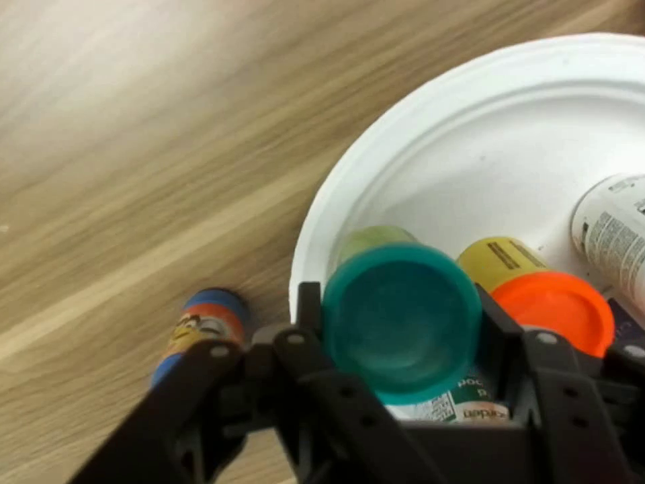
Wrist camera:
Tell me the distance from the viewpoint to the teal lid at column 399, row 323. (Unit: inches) 6.3in
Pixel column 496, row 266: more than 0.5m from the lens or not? No
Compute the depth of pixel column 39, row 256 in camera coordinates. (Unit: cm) 23.3cm
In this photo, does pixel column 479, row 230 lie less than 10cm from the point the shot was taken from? No
